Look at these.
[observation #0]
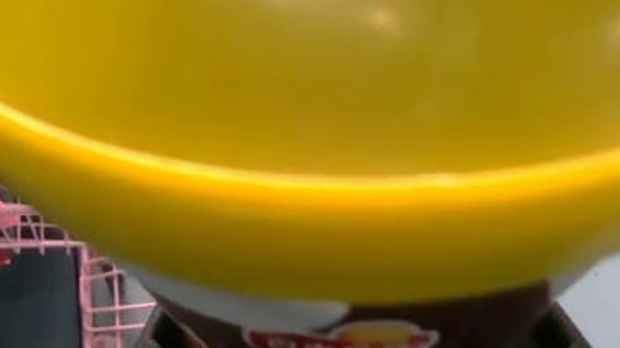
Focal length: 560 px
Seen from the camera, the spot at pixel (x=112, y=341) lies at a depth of one hundred centimetres.
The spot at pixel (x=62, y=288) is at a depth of one hundred two centimetres.
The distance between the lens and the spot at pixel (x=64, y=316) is one hundred centimetres.
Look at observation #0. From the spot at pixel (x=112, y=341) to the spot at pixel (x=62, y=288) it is fourteen centimetres.
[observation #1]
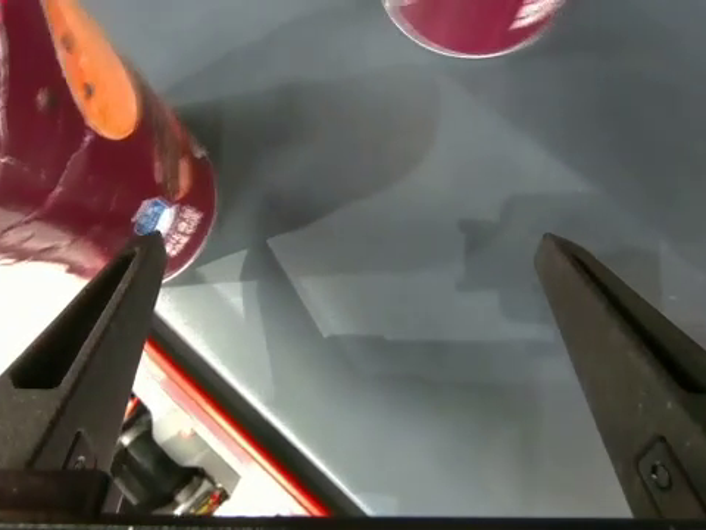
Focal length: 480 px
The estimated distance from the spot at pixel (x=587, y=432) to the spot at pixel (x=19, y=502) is sixteen centimetres.
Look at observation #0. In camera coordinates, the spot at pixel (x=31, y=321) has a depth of ninety-nine centimetres.
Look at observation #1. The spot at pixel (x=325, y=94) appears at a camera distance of eighteen centimetres.
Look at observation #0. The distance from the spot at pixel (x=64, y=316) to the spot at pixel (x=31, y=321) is six centimetres.
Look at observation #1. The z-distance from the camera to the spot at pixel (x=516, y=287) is seventeen centimetres.
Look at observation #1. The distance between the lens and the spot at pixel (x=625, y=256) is seventeen centimetres.
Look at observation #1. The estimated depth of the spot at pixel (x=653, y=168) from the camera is eighteen centimetres.
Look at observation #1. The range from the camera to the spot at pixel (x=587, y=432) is sixteen centimetres.
